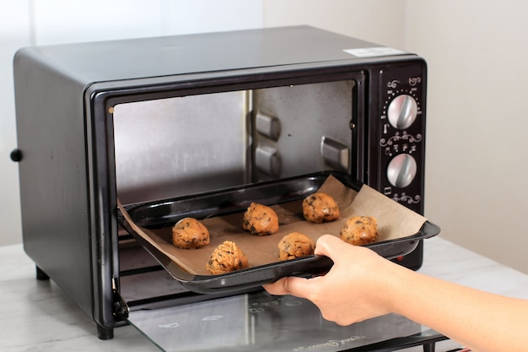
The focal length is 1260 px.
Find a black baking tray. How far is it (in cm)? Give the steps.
Location: (239, 205)
Edges: (118, 220), (439, 230)
Size in pixels = √((439 - 118)² + (230 - 220)²) = 321 px
True size ≈ 36.2 cm
Distance = focal length × true size / size in pixels = 1260 × 36.2 / 321 = 142.1 cm
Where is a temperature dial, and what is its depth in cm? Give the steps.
Location: (401, 170)
Edges: (395, 186), (408, 154)
Size in pixels = √((408 - 395)² + (186 - 154)²) = 35 px
True size ≈ 3.8 cm
Distance = focal length × true size / size in pixels = 1260 × 3.8 / 35 = 136.8 cm
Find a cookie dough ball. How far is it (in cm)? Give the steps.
Location: (227, 258)
Edges: (206, 266), (245, 254)
Size in pixels = √((245 - 206)² + (266 - 254)²) = 41 px
True size ≈ 4.1 cm
Distance = focal length × true size / size in pixels = 1260 × 4.1 / 41 = 126.0 cm
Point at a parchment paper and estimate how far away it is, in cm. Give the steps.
Location: (288, 224)
Edges: (148, 241), (422, 216)
Size in pixels = √((422 - 148)² + (241 - 216)²) = 275 px
True size ≈ 30.3 cm
Distance = focal length × true size / size in pixels = 1260 × 30.3 / 275 = 138.8 cm
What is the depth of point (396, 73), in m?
1.40
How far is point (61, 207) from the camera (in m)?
1.36
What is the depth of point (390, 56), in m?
1.41
